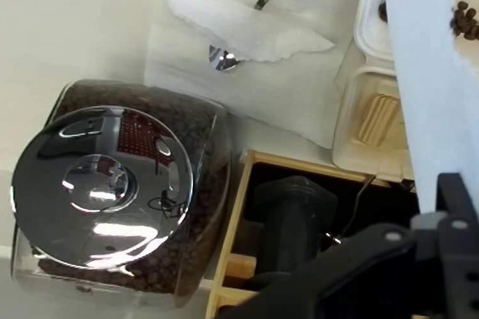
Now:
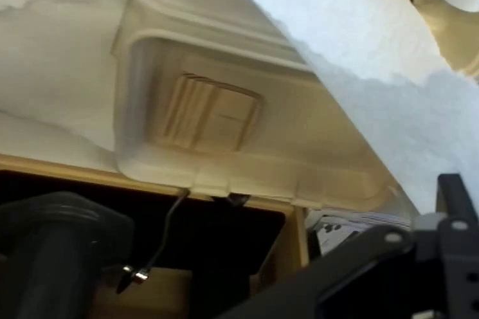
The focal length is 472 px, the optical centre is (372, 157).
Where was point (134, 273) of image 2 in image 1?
[333, 238]
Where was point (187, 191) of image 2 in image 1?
[373, 177]
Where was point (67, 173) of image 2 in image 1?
[297, 164]
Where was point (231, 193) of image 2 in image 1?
[403, 179]
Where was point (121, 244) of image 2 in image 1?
[328, 215]
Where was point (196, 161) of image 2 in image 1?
[379, 156]
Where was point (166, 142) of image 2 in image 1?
[362, 142]
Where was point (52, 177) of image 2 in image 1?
[288, 167]
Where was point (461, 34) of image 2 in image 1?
out of view
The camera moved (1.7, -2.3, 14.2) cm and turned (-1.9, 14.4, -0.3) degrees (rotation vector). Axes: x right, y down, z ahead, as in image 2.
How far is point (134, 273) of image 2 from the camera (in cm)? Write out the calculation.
In image 1: (333, 238)
Lens distortion: small
Without the rotation = (333, 238) rotated by (1.9, -14.4, 0.3) degrees = (208, 225)
Disparity in x = 208 - 134 = 74 px
Pixels from centre = 208 - 372 = -164 px
Depth = (focal length * move right - pixels from centre * move ahead) / disparity = (472 * 1.7 - (-164) * 14.2) / 74 = (802.4 - (-2328.8)) / 74 = 3131.2 / 74 = 42.3 cm
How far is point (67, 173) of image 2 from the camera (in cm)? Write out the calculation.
In image 1: (297, 164)
Lens distortion: small
Without the rotation = (297, 164) rotated by (1.9, -14.4, 0.3) degrees = (167, 147)
Disparity in x = 167 - 67 = 100 px
Pixels from centre = 167 - 372 = -205 px
Depth = (focal length * move right - pixels from centre * move ahead) / disparity = (472 * 1.7 - (-205) * 14.2) / 100 = (802.4 - (-2911)) / 100 = 3713.4 / 100 = 37.1 cm
